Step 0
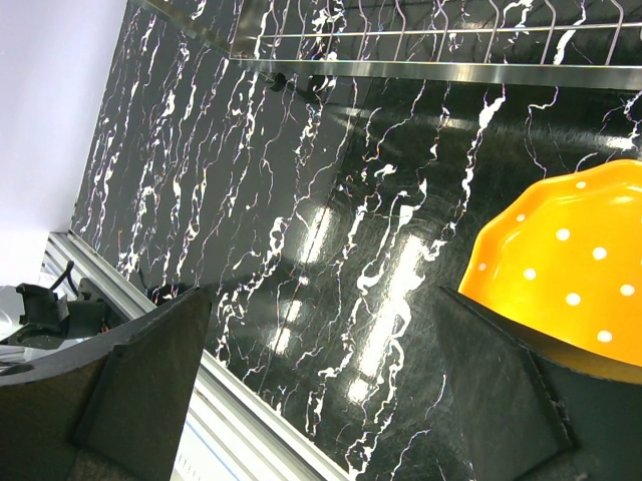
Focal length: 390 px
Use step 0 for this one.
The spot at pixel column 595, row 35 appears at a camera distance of 28.5 cm.
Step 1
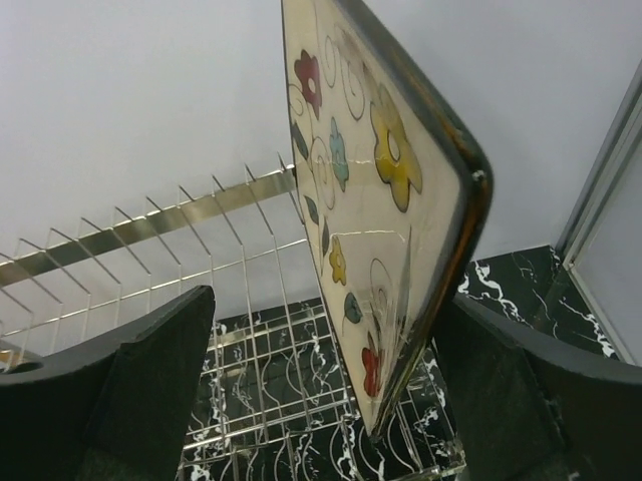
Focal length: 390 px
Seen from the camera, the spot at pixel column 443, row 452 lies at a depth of 51.0 cm.
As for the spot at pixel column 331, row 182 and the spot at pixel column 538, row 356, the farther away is the spot at pixel column 331, row 182.
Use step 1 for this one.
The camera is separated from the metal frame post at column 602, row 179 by 49.9 cm.
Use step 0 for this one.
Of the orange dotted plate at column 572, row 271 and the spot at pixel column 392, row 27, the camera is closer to the orange dotted plate at column 572, row 271.
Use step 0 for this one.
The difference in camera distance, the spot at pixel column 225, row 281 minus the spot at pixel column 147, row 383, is 40.3 cm.
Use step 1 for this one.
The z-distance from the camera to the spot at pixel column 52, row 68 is 31.5 cm.
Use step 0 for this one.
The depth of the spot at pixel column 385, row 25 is 39.0 cm.
